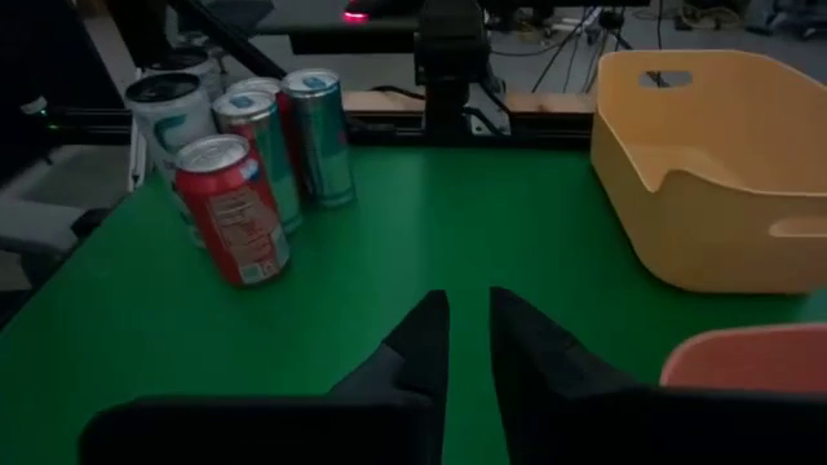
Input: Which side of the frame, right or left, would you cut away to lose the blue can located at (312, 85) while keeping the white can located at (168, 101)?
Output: right
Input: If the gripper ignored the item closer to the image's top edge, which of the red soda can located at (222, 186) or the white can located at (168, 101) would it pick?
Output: the red soda can
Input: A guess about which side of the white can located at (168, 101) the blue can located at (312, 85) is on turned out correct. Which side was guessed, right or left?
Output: right
